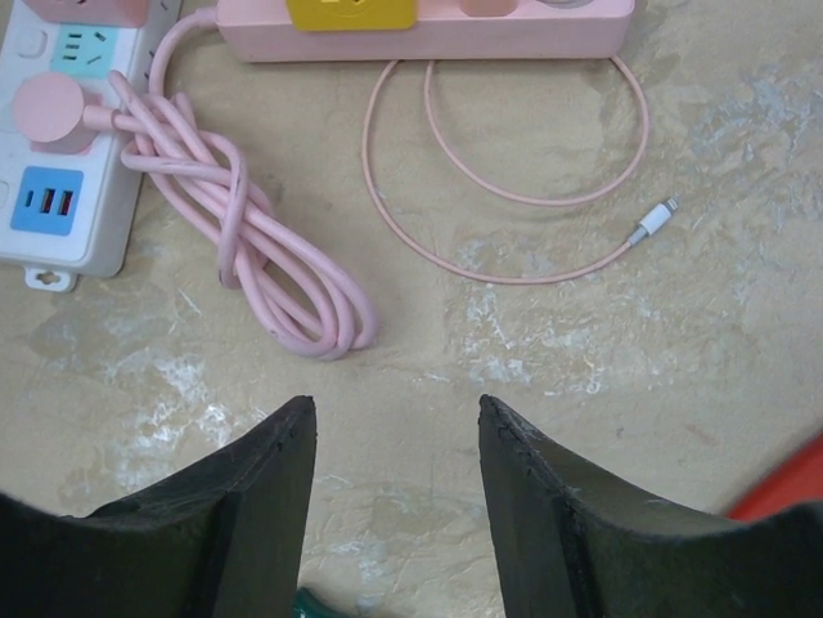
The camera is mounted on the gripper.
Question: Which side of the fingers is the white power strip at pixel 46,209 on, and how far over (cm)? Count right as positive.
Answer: -17.9

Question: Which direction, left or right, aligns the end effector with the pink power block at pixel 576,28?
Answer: right

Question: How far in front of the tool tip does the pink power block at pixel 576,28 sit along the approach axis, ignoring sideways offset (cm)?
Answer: 18.8

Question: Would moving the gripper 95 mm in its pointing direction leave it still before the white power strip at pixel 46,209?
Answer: yep

